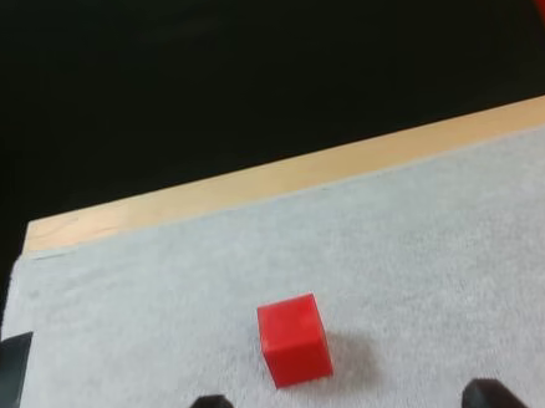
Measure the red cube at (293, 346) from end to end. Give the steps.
Real span ≈ 5.3 cm
Edge pixels: (282, 300), (303, 382)
Span in the image = √((303 − 282)² + (382 − 300)²) = 85 px
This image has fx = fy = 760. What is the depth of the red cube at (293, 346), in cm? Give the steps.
Depth = focal length × real span / span in the image = 760 × 5.3 / 85 = 47.4 cm
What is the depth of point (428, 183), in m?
0.604
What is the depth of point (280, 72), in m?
0.870
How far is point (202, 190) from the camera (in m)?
0.642
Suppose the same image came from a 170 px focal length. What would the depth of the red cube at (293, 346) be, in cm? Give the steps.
Depth = focal length × real span / span in the image = 170 × 5.3 / 85 = 10.6 cm
